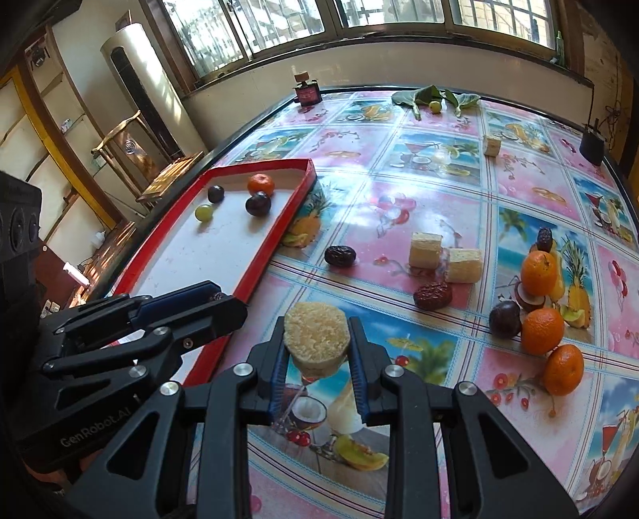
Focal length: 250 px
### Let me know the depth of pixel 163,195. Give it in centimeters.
Pixel 163,195 sits about 111.9 centimeters away.

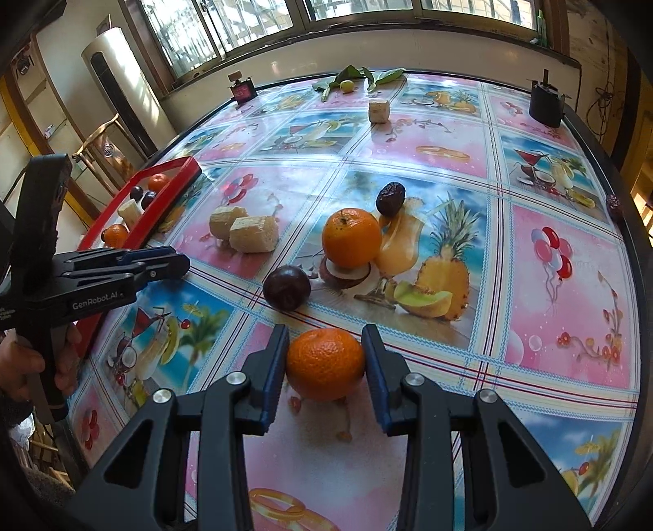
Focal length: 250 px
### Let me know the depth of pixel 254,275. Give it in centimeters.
Pixel 254,275 sits about 17.3 centimeters away.

